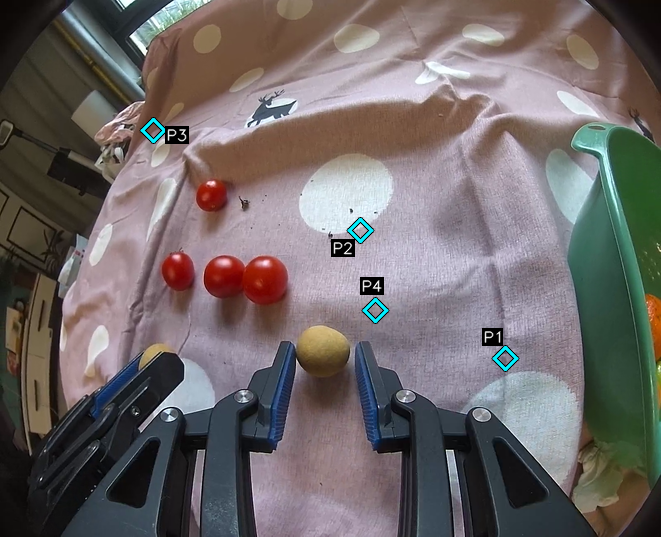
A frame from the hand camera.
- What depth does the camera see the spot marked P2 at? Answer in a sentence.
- It's about 15.7 cm away.
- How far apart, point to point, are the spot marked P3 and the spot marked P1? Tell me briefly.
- Estimated: 65.1 cm.
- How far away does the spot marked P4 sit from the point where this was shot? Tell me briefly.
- Around 13.3 cm.
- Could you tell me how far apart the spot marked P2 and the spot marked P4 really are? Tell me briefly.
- Approximately 5.3 cm.
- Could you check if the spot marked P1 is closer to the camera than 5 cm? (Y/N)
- N.
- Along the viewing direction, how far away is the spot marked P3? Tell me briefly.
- 37.8 cm from the camera.
